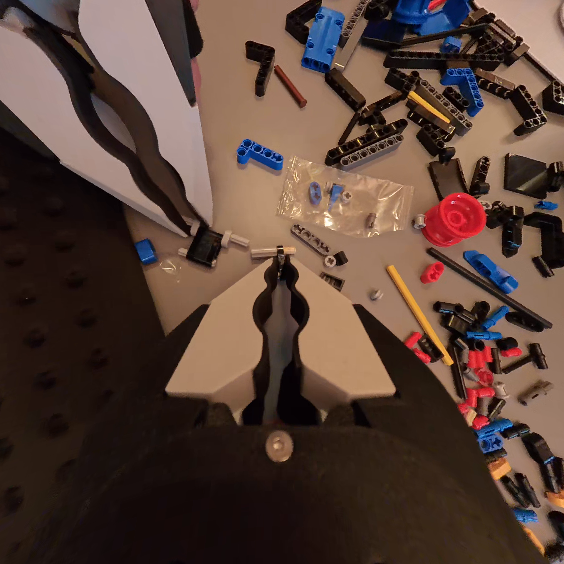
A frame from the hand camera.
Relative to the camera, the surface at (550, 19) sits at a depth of 22 cm.
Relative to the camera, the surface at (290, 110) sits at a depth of 18 cm.
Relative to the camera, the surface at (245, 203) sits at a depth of 16 cm.
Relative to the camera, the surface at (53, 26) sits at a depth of 9 cm.
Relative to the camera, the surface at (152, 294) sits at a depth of 14 cm.
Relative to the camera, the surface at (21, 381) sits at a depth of 11 cm.
